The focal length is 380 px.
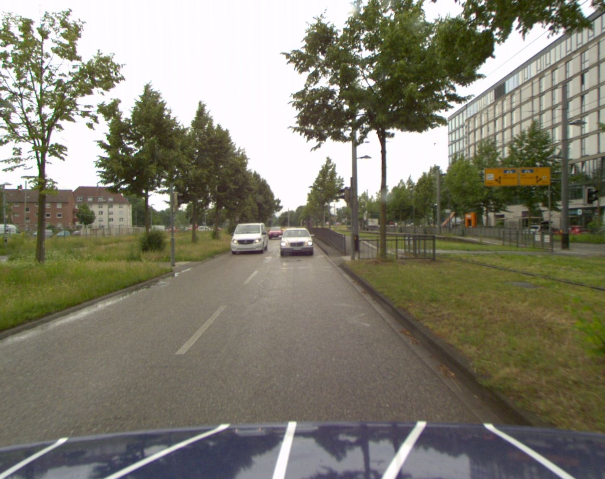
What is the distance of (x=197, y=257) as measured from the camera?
19.2m

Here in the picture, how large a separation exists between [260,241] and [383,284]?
13951 millimetres

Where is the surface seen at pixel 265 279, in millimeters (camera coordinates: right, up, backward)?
(-1220, -1276, -12306)

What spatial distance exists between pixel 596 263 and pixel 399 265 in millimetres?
7103

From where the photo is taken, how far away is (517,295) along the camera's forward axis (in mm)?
8341

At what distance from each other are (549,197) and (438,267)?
124 ft

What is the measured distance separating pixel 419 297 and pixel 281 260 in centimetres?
1129

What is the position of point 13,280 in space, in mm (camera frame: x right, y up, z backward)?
(-8503, -1184, -10999)

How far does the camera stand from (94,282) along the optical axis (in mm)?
10031

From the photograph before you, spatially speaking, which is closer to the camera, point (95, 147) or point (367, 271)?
point (367, 271)

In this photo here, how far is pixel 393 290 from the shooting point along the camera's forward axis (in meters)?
8.67

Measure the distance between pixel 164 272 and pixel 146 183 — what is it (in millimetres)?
9680

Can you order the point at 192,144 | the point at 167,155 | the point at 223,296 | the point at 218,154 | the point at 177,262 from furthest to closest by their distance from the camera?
1. the point at 218,154
2. the point at 192,144
3. the point at 167,155
4. the point at 177,262
5. the point at 223,296

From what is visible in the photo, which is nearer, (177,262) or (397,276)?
(397,276)

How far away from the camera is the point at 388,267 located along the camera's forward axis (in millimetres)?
12803

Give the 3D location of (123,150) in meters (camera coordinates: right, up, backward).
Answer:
(-10.17, 5.05, -21.28)

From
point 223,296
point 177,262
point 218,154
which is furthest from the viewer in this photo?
point 218,154

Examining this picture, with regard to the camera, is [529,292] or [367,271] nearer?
[529,292]

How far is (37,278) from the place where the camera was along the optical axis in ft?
37.4

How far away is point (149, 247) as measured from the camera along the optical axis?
75.0 ft

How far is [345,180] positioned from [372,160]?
1256 centimetres

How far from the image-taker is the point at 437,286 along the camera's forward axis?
9.05m

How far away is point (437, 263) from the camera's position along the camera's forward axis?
14253 mm
